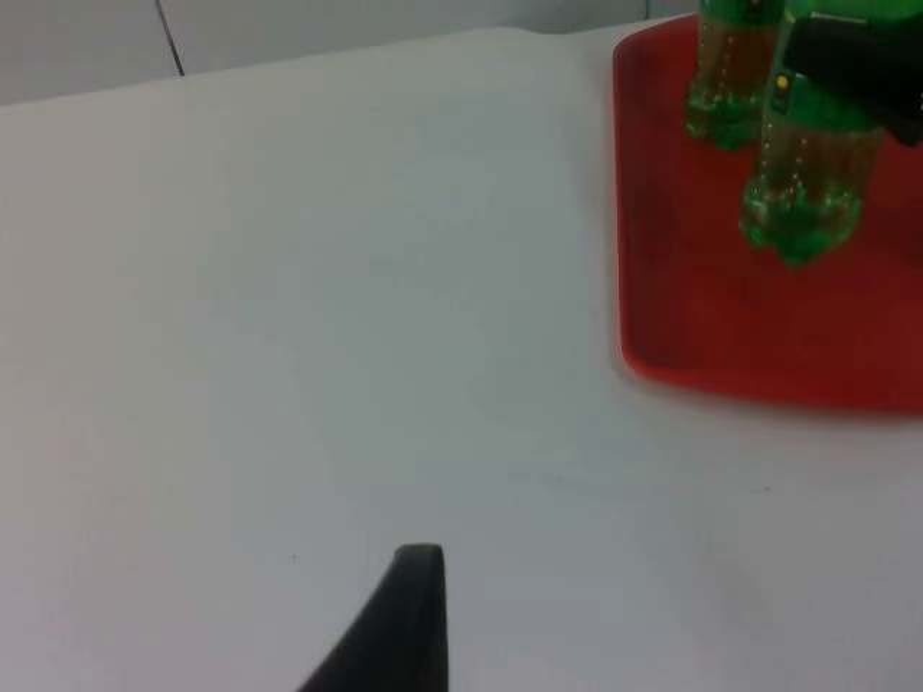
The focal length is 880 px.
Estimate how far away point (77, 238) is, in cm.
59.7
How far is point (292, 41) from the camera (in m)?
0.712
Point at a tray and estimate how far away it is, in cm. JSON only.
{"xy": [716, 317], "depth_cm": 52.1}
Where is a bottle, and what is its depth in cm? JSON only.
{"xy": [822, 140], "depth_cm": 46.1}
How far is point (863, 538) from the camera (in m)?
0.430
